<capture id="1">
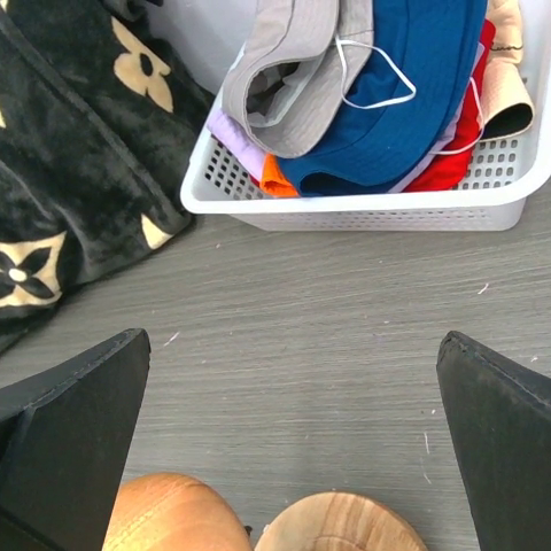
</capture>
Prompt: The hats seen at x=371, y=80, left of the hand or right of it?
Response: Pretty sure it's right.

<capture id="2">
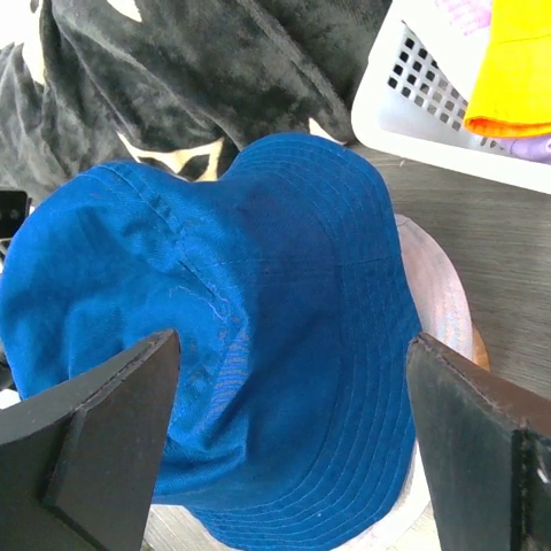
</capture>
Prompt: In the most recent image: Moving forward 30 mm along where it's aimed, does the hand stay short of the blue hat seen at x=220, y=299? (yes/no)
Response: Yes

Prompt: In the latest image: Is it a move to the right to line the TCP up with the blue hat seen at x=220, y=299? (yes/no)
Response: No

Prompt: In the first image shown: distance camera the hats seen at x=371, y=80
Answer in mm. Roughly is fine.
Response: It's 435 mm away.

